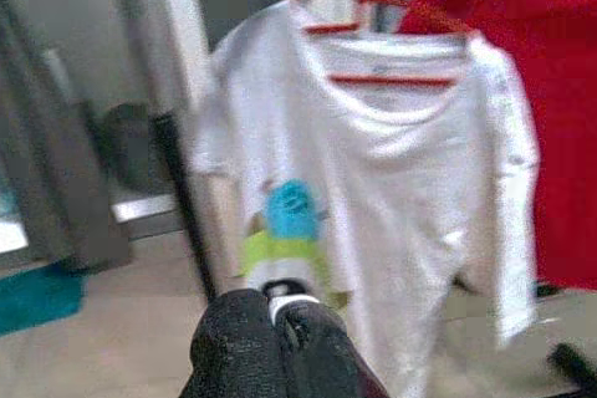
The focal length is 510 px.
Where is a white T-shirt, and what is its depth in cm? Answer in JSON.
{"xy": [419, 174], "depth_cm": 50.0}
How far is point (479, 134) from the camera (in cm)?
44.5
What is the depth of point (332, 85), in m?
0.518
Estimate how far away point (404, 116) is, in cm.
48.5
